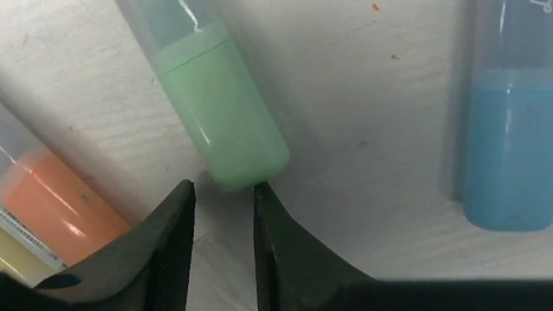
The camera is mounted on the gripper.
the green marker at (201, 72) distance from fingertips: 47 mm.
